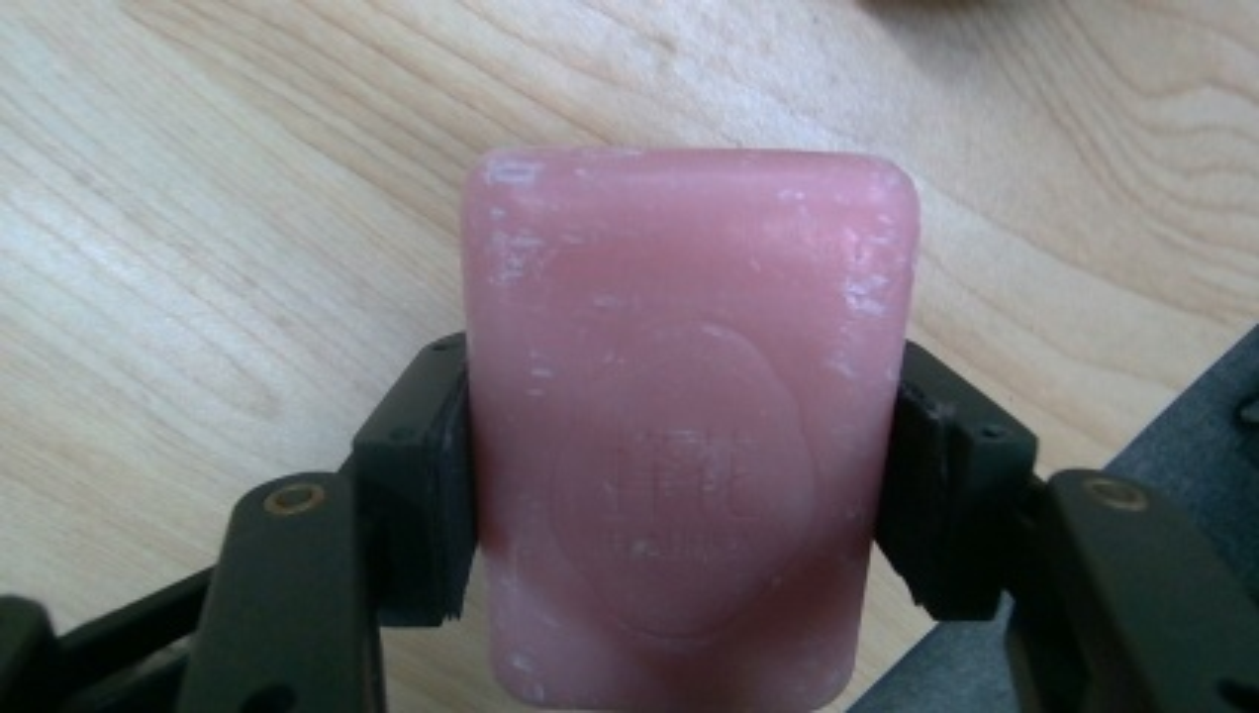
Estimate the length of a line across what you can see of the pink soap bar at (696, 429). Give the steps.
Physical size ≈ 5.1 cm
Edge pixels: (476, 429), (886, 429)
Size in the image = 886 − 476 = 410 px
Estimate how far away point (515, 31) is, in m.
0.108
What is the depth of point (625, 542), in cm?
8.1
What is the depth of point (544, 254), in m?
0.072
